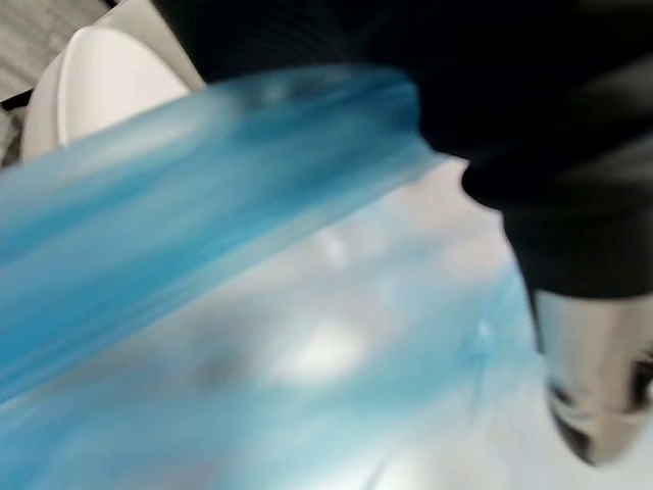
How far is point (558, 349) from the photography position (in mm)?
78

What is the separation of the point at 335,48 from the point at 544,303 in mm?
73

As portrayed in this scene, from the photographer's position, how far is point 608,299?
0.063 m

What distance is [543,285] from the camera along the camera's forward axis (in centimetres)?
7.3

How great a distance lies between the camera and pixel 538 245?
0.221 ft

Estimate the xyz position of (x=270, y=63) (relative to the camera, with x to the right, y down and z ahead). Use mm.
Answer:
(-13, -38, 62)

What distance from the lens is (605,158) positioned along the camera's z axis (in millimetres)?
50

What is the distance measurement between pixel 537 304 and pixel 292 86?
0.092m

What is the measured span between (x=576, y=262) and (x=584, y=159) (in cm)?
2.3

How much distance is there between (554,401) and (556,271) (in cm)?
5.0

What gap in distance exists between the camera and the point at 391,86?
91mm

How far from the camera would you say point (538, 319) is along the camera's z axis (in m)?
0.079

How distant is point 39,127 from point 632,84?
694 mm

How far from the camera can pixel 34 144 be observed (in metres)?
0.479

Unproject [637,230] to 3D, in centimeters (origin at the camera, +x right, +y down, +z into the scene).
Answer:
(6.1, -0.5, 6.2)

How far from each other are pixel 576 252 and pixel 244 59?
0.075m

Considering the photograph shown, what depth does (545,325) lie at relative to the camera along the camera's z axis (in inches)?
3.04

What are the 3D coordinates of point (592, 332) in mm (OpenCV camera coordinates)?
(58, 18, 69)
